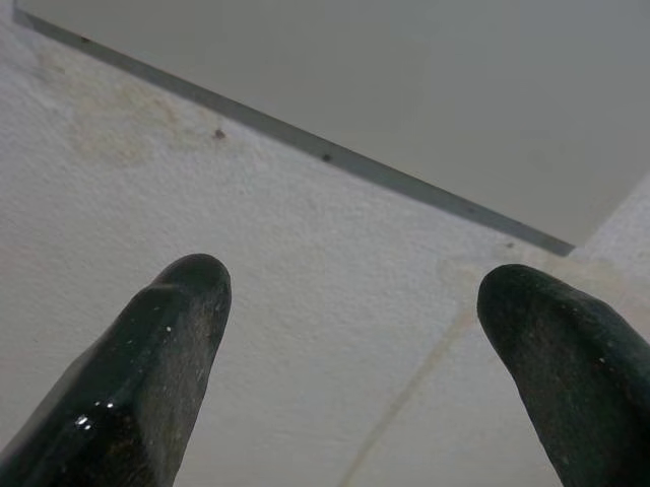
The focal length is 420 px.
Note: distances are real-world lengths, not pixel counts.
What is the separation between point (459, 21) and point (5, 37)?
18.2 cm

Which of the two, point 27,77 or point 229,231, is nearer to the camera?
point 27,77

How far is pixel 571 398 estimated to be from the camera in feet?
0.224

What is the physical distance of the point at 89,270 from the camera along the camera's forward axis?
229mm

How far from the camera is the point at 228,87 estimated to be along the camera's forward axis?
178mm

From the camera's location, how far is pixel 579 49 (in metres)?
0.173

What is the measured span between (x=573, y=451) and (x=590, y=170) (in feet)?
0.591

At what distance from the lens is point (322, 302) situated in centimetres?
25.2

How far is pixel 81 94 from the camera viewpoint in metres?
0.177

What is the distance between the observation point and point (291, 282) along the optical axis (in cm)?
24.2

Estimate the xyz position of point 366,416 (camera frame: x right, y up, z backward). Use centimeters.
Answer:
(2.8, -13.6, -32.1)

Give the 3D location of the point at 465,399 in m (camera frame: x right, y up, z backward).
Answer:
(0.104, -0.120, -0.314)

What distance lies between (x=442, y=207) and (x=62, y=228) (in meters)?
0.200

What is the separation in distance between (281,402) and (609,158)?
0.259 metres

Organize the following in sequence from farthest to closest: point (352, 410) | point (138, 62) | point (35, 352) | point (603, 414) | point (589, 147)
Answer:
point (352, 410) → point (35, 352) → point (589, 147) → point (138, 62) → point (603, 414)

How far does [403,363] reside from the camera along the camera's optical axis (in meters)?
0.287

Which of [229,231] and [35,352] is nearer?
[229,231]

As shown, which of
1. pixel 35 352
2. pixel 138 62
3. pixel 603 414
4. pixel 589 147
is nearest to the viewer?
pixel 603 414

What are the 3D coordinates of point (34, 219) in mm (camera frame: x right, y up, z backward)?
(-153, 12, -210)

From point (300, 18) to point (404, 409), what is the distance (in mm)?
277

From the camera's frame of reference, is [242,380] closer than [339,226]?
No

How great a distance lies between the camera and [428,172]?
0.204 m

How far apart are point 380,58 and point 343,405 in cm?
24.5
